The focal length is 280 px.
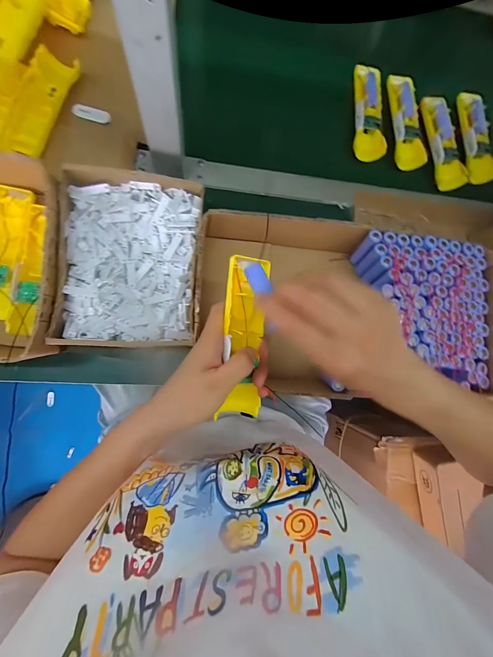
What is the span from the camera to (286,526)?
210 mm

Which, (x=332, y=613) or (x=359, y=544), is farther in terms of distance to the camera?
(x=359, y=544)

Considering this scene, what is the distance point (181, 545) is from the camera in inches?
7.92

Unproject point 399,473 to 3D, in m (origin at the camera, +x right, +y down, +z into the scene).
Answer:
(0.362, 0.344, 0.672)

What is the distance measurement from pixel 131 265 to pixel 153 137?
15.5 cm

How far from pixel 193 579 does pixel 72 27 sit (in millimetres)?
673

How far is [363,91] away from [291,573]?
63.8 centimetres

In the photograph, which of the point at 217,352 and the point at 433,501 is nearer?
the point at 217,352

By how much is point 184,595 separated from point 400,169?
0.609 m

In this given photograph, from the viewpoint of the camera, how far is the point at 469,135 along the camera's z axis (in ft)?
1.587

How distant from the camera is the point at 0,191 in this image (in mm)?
356

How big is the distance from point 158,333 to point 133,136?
0.976 ft

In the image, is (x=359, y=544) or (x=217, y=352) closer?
(x=359, y=544)

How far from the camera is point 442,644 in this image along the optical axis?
15.2cm

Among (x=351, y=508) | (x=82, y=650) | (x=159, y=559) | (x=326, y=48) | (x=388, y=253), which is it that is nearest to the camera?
(x=82, y=650)

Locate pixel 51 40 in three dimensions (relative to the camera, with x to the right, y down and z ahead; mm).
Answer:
(-281, -415, 409)

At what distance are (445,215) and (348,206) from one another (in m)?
0.166

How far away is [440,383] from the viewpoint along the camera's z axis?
248mm

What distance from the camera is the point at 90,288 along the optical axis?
1.136 ft

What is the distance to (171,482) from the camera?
23.2 centimetres

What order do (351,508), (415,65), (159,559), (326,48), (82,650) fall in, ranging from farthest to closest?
(415,65), (326,48), (351,508), (159,559), (82,650)

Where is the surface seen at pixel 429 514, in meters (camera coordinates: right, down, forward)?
(0.410, 0.415, 0.635)

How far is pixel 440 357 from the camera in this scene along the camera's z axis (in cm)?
38.5
